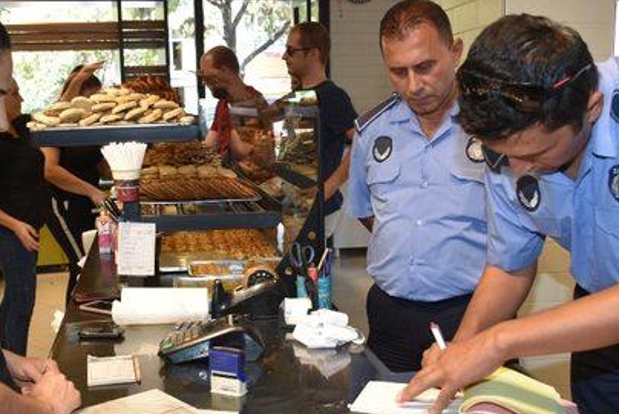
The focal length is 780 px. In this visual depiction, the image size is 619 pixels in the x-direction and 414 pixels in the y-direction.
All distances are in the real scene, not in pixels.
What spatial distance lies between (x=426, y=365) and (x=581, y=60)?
679mm

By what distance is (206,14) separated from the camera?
9137 millimetres

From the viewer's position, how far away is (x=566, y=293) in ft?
11.9

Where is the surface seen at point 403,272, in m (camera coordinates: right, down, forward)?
(0.31, 0.21, 2.56)

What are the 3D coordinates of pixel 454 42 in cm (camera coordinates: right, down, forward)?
(49, -56, 271)

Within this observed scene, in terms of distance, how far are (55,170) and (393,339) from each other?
9.34ft

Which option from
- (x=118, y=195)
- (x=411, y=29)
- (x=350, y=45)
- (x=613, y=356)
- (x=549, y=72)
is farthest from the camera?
(x=350, y=45)

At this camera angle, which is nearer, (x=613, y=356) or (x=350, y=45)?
(x=613, y=356)

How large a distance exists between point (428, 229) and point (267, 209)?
770 mm

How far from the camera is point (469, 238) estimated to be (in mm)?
2476

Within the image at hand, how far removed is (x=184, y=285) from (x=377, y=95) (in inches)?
254

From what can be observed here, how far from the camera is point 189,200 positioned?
10.6ft

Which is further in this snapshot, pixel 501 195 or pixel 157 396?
pixel 501 195

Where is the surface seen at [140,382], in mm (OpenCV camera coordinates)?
(-382, 395, 1724)

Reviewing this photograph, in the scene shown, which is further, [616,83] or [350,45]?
[350,45]

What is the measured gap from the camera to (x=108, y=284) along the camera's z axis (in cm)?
272

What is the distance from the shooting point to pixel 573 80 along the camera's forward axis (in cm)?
146

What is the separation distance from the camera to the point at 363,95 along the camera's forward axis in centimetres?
881

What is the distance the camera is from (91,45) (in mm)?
8928

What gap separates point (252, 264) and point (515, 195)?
3.76 feet

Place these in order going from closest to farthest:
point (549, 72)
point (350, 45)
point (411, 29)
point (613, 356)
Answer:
point (549, 72) < point (613, 356) < point (411, 29) < point (350, 45)

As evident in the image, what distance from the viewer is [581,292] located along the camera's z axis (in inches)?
80.6

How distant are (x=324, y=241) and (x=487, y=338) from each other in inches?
35.0
